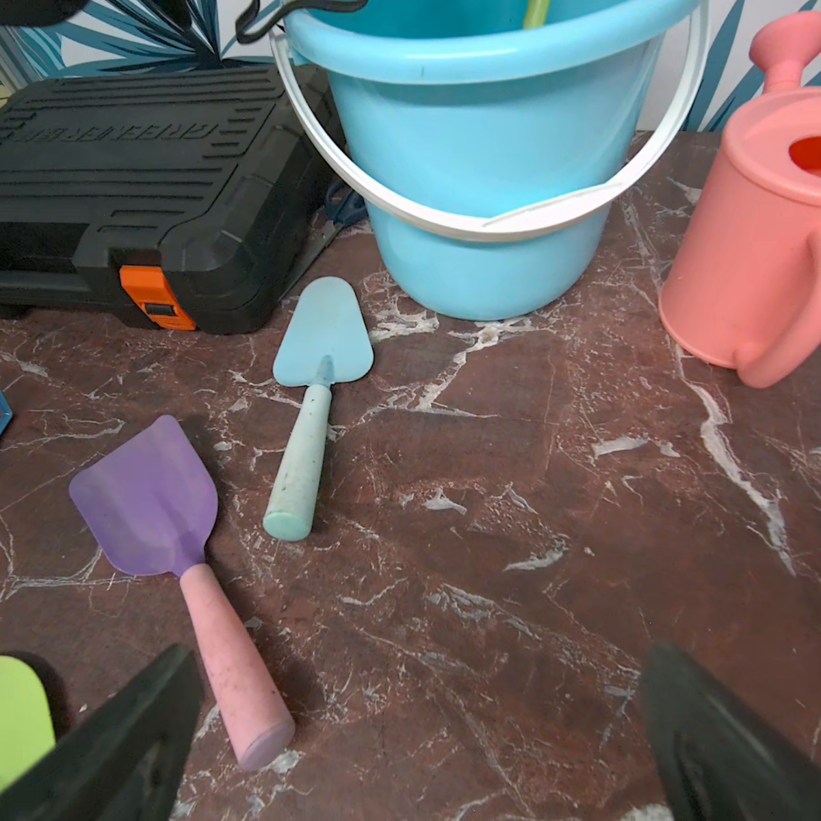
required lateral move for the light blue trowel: Left.
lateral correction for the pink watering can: Right 18.4 cm.
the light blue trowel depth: 34.1 cm.
